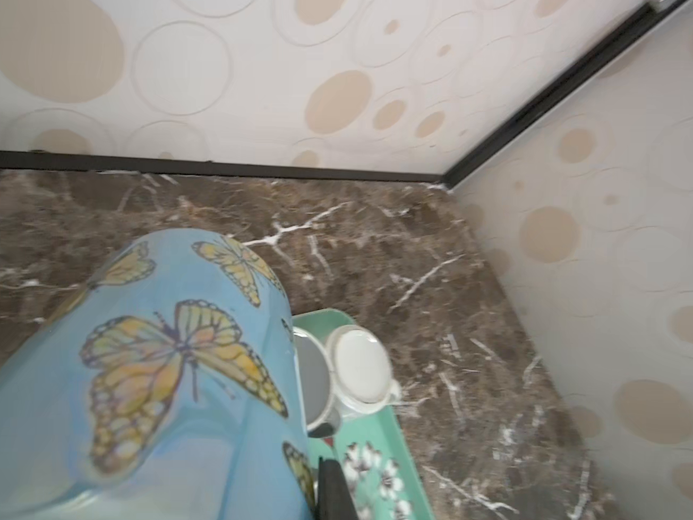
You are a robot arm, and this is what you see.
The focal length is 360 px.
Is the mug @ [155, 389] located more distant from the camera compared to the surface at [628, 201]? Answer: nope
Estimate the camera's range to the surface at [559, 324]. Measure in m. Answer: about 0.776 m
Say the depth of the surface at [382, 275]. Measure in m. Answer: about 0.563 m
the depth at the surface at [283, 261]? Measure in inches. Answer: about 17.9 in
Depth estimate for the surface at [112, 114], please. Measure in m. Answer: about 0.363 m
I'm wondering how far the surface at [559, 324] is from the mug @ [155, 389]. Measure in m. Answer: about 0.858 m
